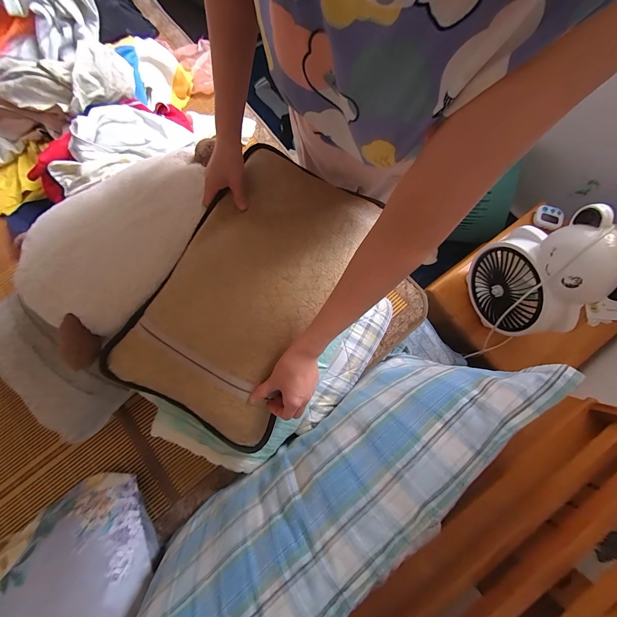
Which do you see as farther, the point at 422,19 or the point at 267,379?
the point at 267,379

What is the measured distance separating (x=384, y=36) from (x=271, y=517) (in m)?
0.531

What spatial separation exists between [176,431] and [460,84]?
0.592m

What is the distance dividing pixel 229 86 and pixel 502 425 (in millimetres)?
575

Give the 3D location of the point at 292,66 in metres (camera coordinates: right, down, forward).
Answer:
(-0.017, -0.251, 0.292)

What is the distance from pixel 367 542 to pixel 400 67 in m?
0.463

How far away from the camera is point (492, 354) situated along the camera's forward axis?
29.23 inches

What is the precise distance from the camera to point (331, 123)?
341mm

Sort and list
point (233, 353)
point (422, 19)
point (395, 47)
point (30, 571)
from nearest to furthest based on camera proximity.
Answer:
point (422, 19), point (395, 47), point (233, 353), point (30, 571)

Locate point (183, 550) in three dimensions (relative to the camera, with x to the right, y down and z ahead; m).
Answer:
(-0.200, 0.387, 0.450)

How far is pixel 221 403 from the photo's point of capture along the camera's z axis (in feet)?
1.436

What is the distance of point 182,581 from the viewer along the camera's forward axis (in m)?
0.392

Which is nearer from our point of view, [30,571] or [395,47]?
[395,47]

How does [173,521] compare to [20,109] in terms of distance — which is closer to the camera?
[173,521]

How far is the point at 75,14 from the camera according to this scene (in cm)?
68.0

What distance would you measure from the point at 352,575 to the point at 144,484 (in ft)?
1.739

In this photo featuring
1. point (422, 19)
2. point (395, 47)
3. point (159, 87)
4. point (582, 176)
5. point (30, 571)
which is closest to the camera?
point (422, 19)

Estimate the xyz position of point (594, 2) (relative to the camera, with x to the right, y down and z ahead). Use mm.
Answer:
(140, -150, 138)

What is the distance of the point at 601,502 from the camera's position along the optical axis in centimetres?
30.2

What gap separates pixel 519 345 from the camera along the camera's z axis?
2.402 ft

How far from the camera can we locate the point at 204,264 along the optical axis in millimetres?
457

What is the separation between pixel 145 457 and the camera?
617 millimetres

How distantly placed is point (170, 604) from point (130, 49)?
1154 millimetres
